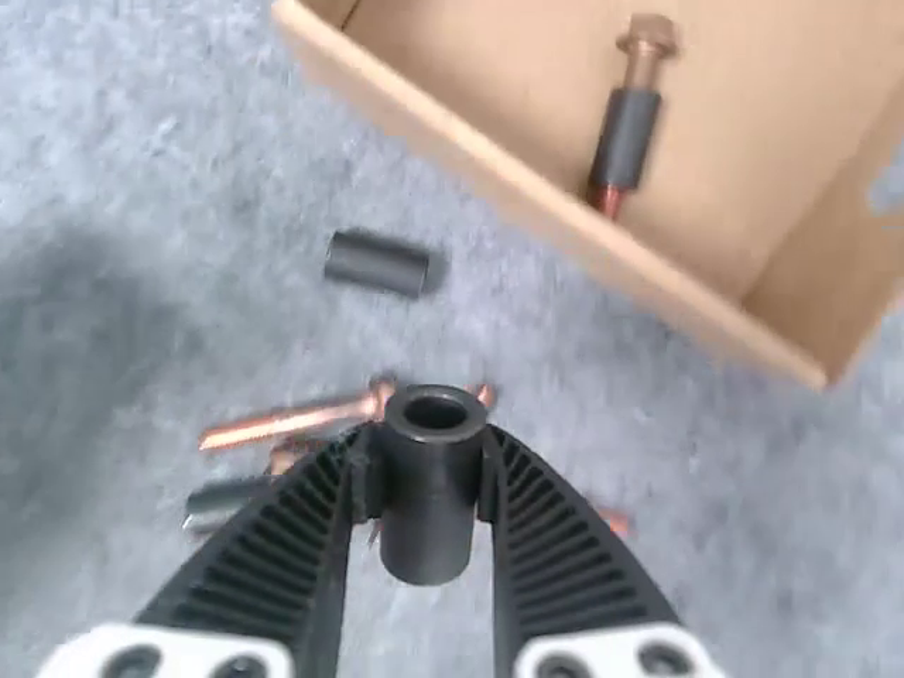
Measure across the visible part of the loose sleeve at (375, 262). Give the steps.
Actual size ≈ 3.5 cm
Endpoints: (328, 251), (427, 274)
Size in the image = √((427 − 328)² + (274 − 251)²) = 102 px
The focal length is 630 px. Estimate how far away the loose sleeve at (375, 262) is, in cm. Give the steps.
Depth = focal length × actual size ÷ size in the image = 630 × 3.5 ÷ 102 = 21.6 cm
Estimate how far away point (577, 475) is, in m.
0.256
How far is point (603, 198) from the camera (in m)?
0.229
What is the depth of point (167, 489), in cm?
24.0
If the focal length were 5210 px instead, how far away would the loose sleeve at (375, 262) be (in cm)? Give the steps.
Depth = focal length × actual size ÷ size in the image = 5210 × 3.5 ÷ 102 = 178.8 cm
